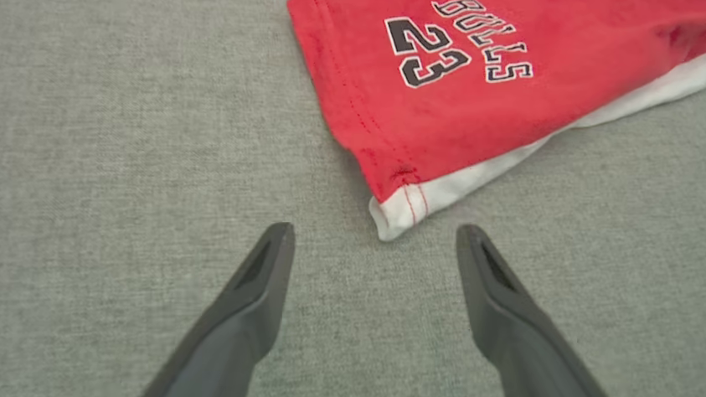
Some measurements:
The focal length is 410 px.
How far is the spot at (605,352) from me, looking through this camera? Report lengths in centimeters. I'd say 13.9cm.
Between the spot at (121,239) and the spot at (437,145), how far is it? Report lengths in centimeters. Roughly 10.9cm in a straight line.
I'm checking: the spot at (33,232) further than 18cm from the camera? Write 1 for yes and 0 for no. 0
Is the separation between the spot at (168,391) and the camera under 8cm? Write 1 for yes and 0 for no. 1
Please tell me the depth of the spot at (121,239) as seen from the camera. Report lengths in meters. Its depth is about 0.131m.
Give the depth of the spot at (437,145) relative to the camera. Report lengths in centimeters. Somewhere near 14.3cm.
